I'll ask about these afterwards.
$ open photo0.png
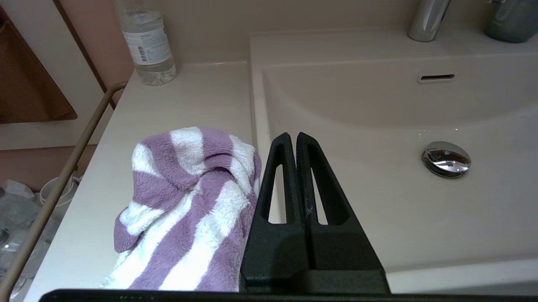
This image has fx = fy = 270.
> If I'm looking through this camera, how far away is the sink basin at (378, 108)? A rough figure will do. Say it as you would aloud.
Forty-seven centimetres.
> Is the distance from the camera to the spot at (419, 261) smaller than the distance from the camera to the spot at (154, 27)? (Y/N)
Y.
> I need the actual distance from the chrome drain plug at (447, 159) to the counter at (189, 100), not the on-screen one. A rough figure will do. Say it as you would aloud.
Forty-one centimetres.
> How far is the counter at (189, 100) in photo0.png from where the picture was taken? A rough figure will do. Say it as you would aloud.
Forty-five centimetres.
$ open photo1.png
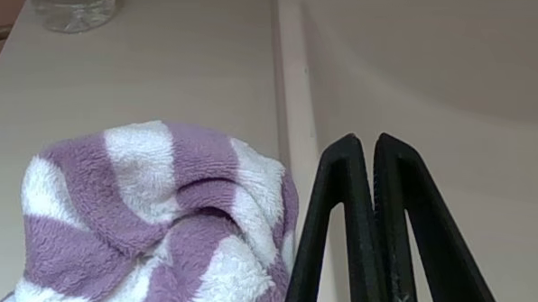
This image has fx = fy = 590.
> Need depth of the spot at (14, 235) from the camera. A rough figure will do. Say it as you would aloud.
Thirty-five centimetres.
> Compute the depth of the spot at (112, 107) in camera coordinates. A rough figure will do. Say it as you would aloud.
Forty-three centimetres.
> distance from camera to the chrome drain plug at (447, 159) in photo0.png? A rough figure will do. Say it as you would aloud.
Forty-one centimetres.
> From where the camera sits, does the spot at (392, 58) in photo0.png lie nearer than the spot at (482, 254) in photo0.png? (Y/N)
N.
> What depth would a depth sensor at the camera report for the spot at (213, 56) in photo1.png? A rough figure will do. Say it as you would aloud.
Forty-seven centimetres.
